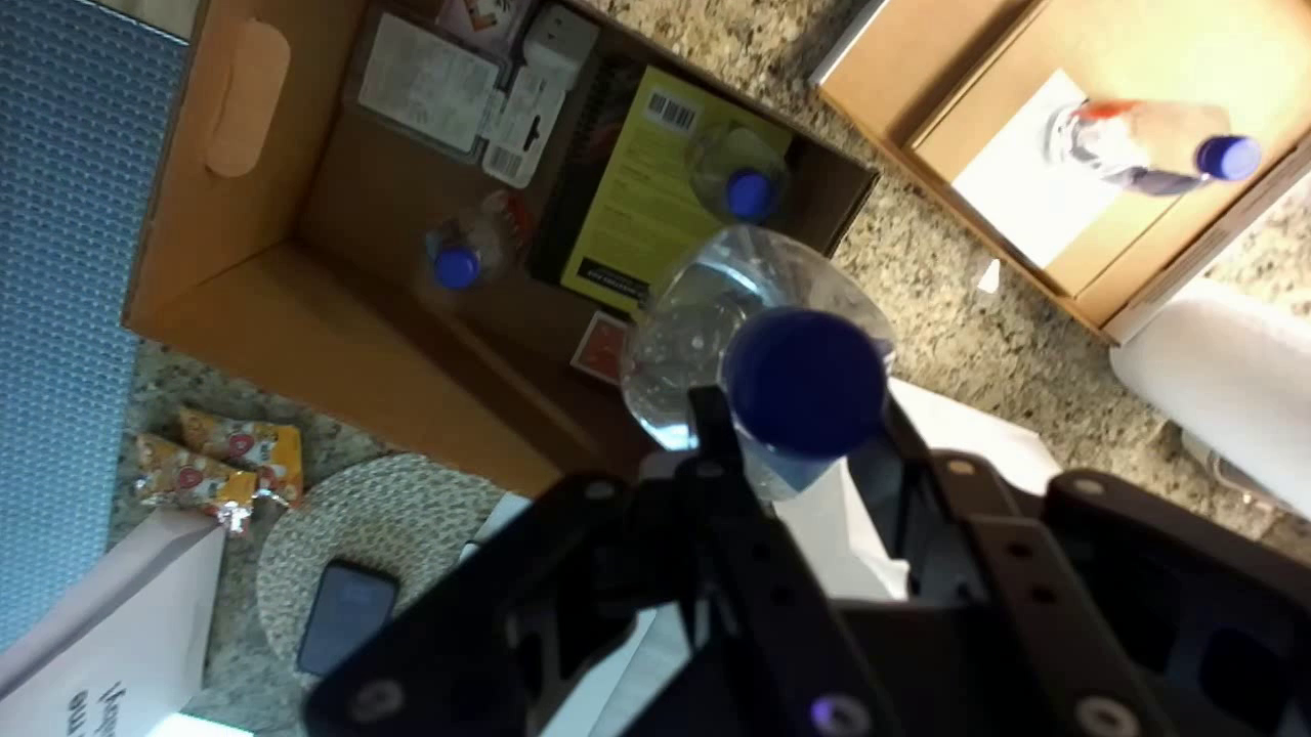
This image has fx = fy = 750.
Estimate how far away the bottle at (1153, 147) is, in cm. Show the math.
Real size ≈ 7.1 cm
Edges: (1153, 100), (1153, 194)
Apparent size = 194 - 100 = 94 px
Distance = focal length * real size / apparent size = 750 * 7.1 / 94 = 56.6 cm
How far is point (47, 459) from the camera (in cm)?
182.2
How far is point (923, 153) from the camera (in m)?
0.669
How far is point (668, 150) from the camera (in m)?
0.655
